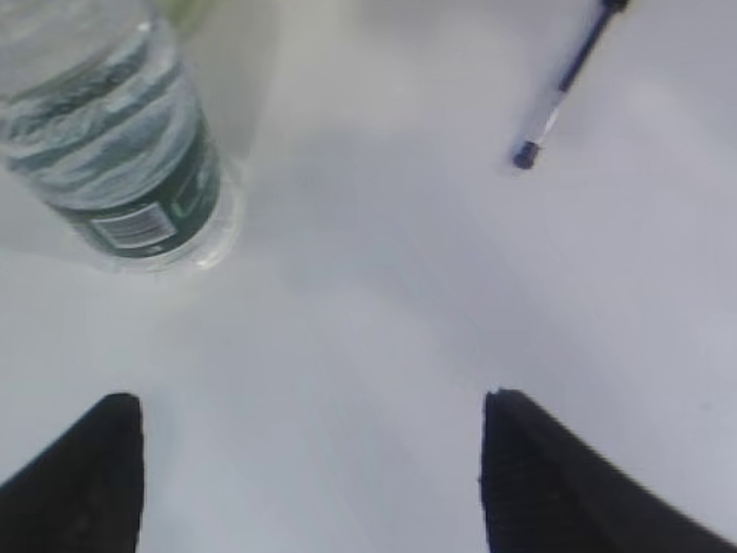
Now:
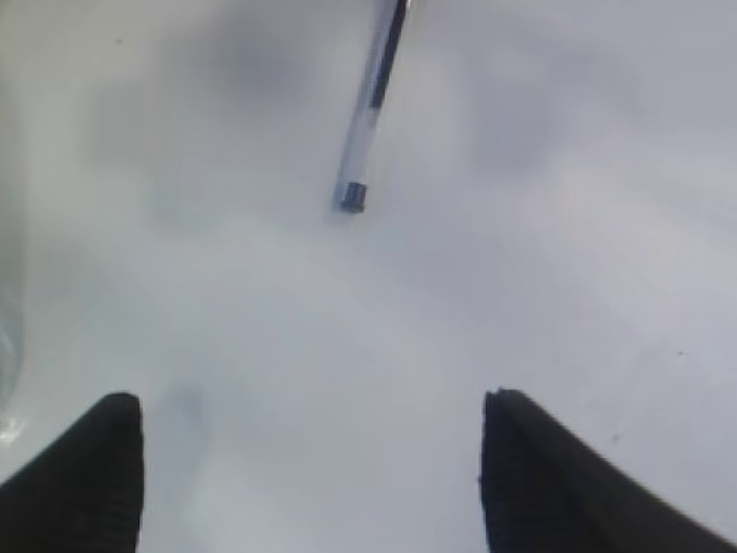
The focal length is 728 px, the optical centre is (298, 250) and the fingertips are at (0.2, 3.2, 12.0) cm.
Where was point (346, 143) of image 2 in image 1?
[531, 111]
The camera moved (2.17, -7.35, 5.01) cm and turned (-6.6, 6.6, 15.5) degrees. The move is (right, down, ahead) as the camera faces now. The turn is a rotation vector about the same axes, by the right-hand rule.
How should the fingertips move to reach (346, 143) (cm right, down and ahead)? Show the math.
Match in image 1: (531, 111)
Lens distortion: small
Without the rotation = (531, 111) rotated by (6.6, -6.6, -15.5) degrees = (392, -20)
Parallax in y = -20 − 143 = -163 px
Pixels from centre = -20 − 250 = -270 px
Depth = (focal length × move down − pixels from centre × move ahead) ÷ parallax = (728 × (-7.35) − (-270) × 5.01) ÷ (-163) = (-5350.8 − (-1352.7)) ÷ (-163) = -3998.1 ÷ (-163) = 24.5 cm
Right of the camera = (x − centre x) × depth ÷ focal length = (346 − 298) × 24.5 ÷ 728 = 1.6 cm
Down from the camera = (y − centre y) × depth ÷ focal length = (143 − 250) × 24.5 ÷ 728 = -3.6 cm
Offset = (right, down, depth) − fingertips = (1.6, -3.6, 24.5) − (0.2, 3.2, 12.0) = (1.4, -6.8, 12.5) cm
Between the fingers? no
